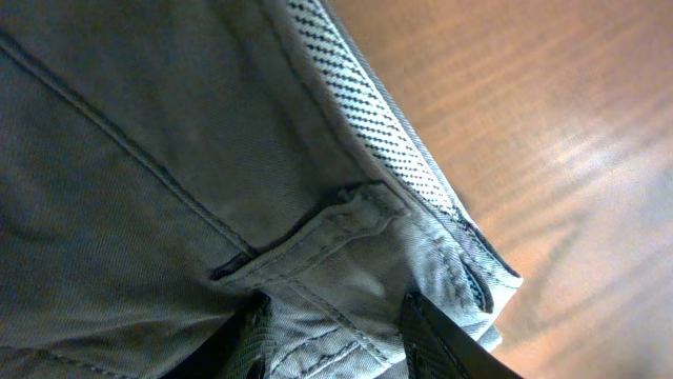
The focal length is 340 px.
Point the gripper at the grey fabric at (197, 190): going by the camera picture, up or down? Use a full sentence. To face the grey fabric at (197, 190) head-on, the arm should shift in its camera frame up.
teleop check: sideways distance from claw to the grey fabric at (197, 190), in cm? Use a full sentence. To line the gripper up with the grey fabric at (197, 190), it needs to move 3.6 centimetres to the left.
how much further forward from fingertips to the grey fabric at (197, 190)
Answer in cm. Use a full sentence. In the pointing direction, the distance still to close between the jaws and the grey fabric at (197, 190) is 0.8 centimetres.
